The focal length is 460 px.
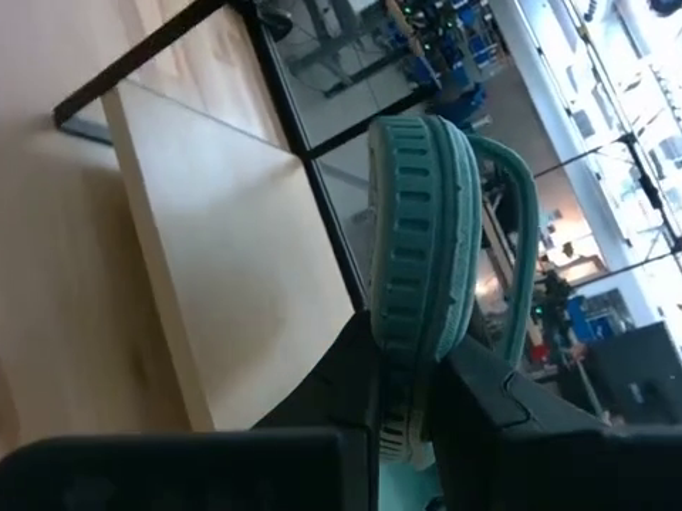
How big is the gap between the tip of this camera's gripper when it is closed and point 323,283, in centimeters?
25.7

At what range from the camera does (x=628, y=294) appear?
146.47 inches

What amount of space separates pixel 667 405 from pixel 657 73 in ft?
8.77

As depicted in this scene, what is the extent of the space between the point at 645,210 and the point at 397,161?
435.4 cm

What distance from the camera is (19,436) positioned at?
0.18 m

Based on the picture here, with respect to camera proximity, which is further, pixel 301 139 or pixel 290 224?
pixel 301 139

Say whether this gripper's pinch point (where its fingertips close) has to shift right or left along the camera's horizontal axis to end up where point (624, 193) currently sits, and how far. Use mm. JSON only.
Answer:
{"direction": "right", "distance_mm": 2346}

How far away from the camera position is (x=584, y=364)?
289.4 cm

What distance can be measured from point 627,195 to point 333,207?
400.5cm

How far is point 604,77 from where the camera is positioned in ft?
12.85

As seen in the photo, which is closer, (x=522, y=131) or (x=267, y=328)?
(x=267, y=328)

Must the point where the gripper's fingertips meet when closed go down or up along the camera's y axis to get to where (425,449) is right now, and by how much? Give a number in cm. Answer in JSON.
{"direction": "down", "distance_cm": 2.2}

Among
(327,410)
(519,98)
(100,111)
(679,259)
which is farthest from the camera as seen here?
(519,98)

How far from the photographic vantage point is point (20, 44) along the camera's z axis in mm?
253

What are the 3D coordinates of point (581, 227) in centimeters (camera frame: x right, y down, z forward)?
(205.5, -23.7, 381.7)

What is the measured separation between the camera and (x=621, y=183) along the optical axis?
12.174 feet

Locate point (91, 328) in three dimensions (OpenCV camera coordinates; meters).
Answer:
(-0.117, 0.034, 0.224)

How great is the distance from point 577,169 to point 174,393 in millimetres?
4283

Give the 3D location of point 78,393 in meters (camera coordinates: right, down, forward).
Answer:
(-0.114, 0.060, 0.207)

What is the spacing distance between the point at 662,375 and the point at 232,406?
3279 mm

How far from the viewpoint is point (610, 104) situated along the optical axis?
3887 mm

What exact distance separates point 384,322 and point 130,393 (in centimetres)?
18.8

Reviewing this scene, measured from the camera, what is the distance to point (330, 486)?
0.04 m

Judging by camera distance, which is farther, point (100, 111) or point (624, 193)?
point (624, 193)

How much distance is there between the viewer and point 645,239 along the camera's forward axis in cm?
364.9

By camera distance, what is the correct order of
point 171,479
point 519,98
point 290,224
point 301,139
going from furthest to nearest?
point 519,98, point 301,139, point 290,224, point 171,479

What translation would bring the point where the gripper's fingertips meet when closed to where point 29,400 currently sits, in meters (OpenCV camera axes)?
(-0.140, 0.040, 0.081)
